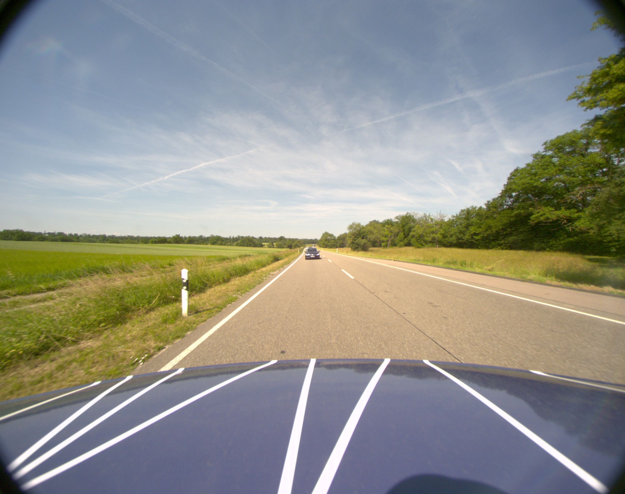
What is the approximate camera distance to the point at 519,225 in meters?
52.5

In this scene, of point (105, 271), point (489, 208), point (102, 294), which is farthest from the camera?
point (489, 208)

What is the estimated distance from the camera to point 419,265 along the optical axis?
17.8m

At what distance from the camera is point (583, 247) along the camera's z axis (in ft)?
128

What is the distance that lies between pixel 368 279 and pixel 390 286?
79.8 inches

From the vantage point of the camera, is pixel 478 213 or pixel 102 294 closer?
pixel 102 294

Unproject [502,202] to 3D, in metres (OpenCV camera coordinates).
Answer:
(49.26, -12.36, 57.21)

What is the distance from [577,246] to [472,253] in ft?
64.5

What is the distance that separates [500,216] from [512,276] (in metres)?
55.3

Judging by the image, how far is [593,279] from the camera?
874 cm

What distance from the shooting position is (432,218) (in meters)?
74.4

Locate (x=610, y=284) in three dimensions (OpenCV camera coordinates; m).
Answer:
(11.09, 1.31, 8.21)

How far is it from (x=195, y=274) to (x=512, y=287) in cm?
1197

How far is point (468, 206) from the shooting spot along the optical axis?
77.4 m

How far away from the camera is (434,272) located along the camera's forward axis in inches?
512

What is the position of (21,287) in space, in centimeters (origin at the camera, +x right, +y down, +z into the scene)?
(-1215, 160, 912)

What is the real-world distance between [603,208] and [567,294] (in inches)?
1504

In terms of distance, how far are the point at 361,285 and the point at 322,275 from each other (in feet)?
12.4

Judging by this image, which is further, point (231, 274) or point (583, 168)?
point (583, 168)

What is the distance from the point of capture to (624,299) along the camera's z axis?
6.26 m

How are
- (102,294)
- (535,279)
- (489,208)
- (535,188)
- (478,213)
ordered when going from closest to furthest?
(102,294), (535,279), (535,188), (489,208), (478,213)

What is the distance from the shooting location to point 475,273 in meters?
12.2

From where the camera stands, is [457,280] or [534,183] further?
[534,183]
